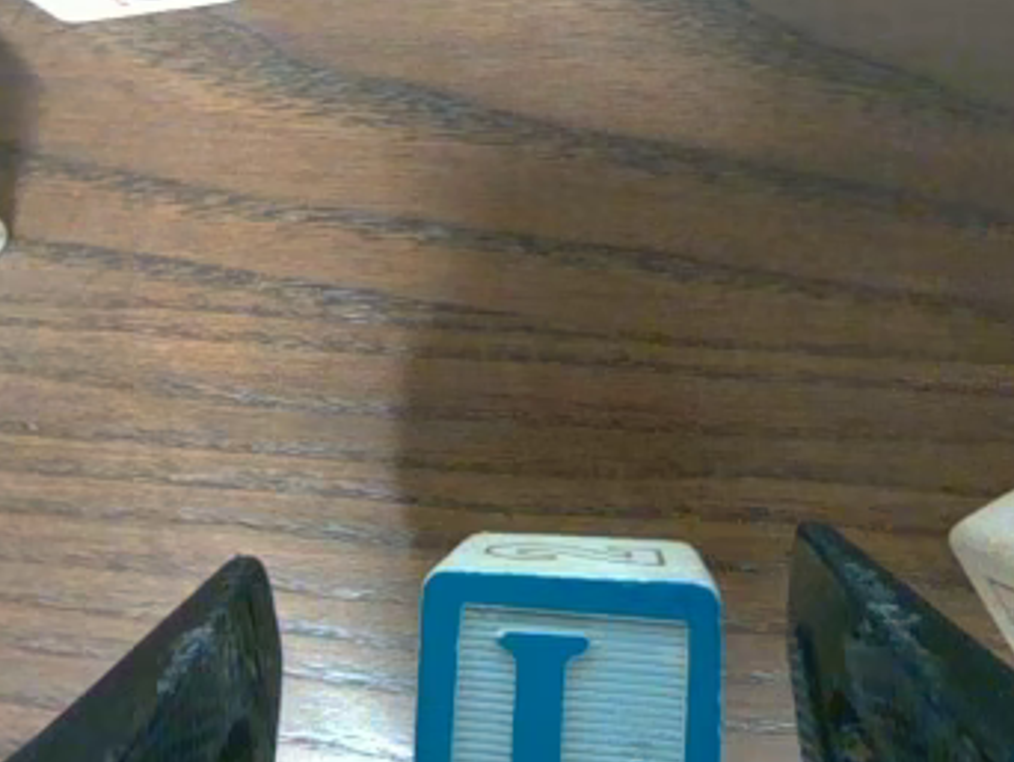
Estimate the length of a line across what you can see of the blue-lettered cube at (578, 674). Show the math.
True size ≈ 2.6 cm
Opposite edges: (422, 674), (721, 674)
Size in the image = 721 - 422 = 299 px
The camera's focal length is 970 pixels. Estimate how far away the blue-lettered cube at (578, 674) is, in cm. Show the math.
Distance from the camera = focal length × true size / size in the image = 970 × 2.6 / 299 = 8.4 cm
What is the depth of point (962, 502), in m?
0.122
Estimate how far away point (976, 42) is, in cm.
13.1
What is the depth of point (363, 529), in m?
0.130
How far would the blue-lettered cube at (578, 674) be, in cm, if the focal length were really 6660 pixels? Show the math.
Distance from the camera = focal length × true size / size in the image = 6660 × 2.6 / 299 = 57.9 cm
